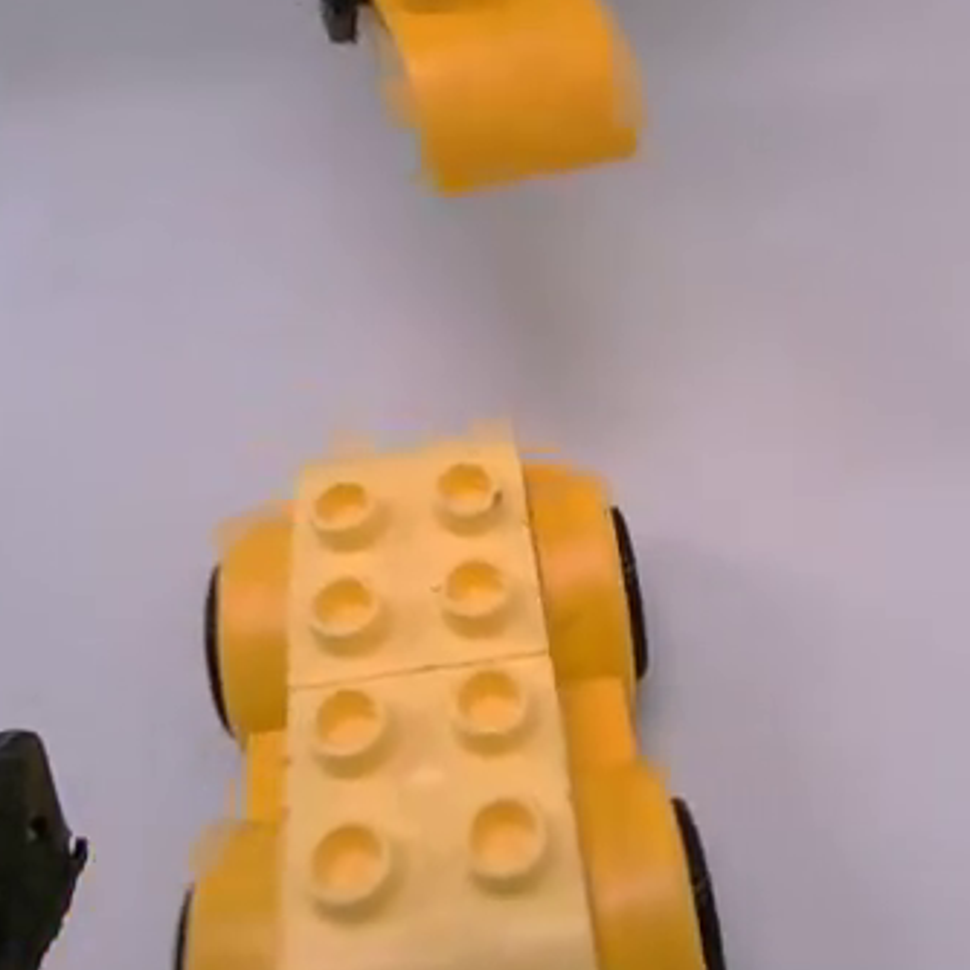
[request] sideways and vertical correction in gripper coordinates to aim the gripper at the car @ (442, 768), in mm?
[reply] Go 20 millimeters to the left and 23 millimeters down.
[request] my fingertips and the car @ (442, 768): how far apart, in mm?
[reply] The gap is 40 millimeters.
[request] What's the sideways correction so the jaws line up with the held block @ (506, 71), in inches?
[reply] 0.6 inches to the left, approximately.
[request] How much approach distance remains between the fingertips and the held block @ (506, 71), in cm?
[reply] The held block @ (506, 71): 9.8 centimeters.
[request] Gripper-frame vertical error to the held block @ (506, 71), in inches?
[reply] Move the gripper 1.6 inches up.
